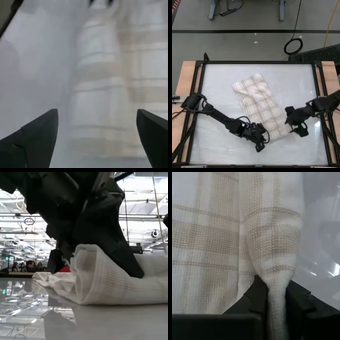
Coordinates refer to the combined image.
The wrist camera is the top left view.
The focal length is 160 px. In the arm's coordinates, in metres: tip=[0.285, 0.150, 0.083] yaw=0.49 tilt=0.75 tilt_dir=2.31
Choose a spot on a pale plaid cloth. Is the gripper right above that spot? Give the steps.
Pale plaid cloth: at (160, 78)
Spot straight below the gripper: (107, 129)
Offset right in the picture ~ 0.070 m
Offset up in the picture ~ 0.060 m
Picture right, in the arm's axes = (cos(yaw), sin(yaw)) = (cos(0.49), sin(0.49)) = (0.882, 0.471)
Picture up, in the arm's axes = (-sin(yaw), cos(yaw)) = (-0.471, 0.882)
Move = offset right * picture right + offset up * picture up = 0.070 * (0.882, 0.471) + 0.060 * (-0.471, 0.882) = (0.033, 0.086) m
Target = tip + move = (0.285, 0.150) + (0.033, 0.086) = (0.318, 0.236) m
Length of the move = sqrt(0.033**2 + 0.086**2) = 0.092 m
Lined up (within 0.02 m)? 0.092 >= 0.02, so no
